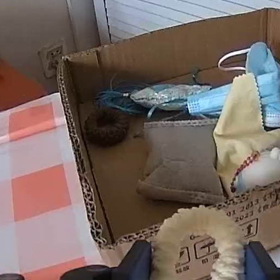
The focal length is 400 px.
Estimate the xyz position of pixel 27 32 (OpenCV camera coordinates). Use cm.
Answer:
(-29.0, -26.9, 96.5)

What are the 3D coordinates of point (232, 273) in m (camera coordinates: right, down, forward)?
(0.030, 0.045, 0.128)

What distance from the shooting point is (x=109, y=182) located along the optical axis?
0.331 m

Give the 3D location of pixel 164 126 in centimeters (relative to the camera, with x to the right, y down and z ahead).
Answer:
(2.1, -1.1, 34.4)

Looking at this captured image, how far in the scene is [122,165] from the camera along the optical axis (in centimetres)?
34.5

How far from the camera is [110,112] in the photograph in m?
0.384

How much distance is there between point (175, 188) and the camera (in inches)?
11.59

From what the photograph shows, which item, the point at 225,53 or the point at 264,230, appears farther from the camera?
the point at 225,53

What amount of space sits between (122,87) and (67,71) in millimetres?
66

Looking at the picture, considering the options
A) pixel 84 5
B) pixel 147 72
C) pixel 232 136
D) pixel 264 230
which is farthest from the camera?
pixel 84 5

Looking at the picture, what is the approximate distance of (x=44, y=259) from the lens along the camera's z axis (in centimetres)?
30.0

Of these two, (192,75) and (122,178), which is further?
(192,75)

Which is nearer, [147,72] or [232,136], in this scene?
[232,136]

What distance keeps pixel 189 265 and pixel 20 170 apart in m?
0.210

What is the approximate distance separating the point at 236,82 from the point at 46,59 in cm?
80.7

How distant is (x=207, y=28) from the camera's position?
1.379 feet

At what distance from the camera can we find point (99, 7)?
39.42 inches

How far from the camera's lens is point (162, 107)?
1.235ft

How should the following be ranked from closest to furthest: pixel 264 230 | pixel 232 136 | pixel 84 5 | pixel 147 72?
pixel 264 230 → pixel 232 136 → pixel 147 72 → pixel 84 5

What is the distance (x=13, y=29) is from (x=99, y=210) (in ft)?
2.677

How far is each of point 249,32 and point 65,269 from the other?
320 mm

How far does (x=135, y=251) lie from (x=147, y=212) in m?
0.175

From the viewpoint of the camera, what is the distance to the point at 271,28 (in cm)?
43.7
